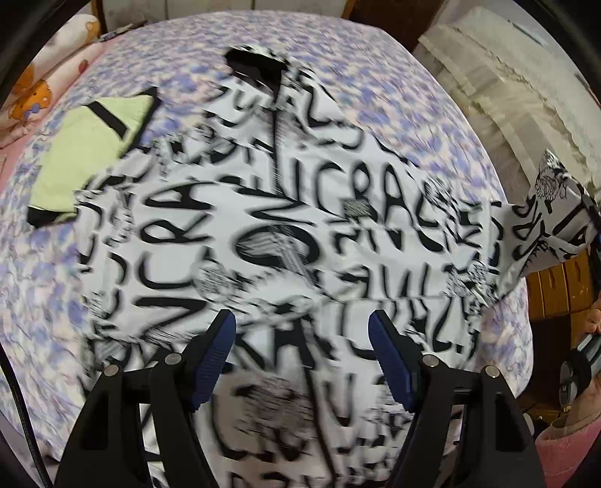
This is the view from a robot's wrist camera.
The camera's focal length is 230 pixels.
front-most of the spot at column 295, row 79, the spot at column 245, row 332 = spot at column 245, row 332
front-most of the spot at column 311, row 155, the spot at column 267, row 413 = spot at column 267, row 413
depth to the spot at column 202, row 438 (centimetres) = 19
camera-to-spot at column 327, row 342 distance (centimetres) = 26
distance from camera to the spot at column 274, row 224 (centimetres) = 30
